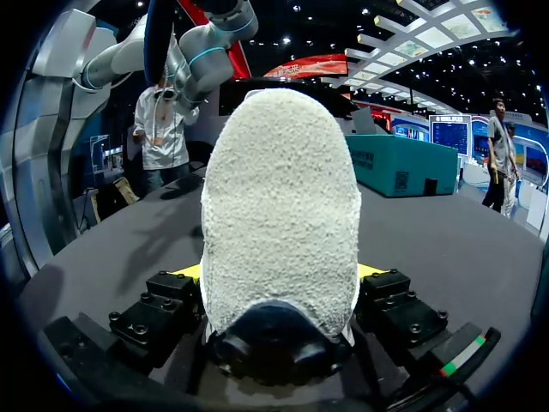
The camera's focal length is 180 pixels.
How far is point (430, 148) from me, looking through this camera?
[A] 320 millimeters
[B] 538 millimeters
A
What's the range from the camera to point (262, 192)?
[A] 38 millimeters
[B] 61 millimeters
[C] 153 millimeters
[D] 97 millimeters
B
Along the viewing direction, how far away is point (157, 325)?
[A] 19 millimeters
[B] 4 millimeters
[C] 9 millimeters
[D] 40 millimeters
D
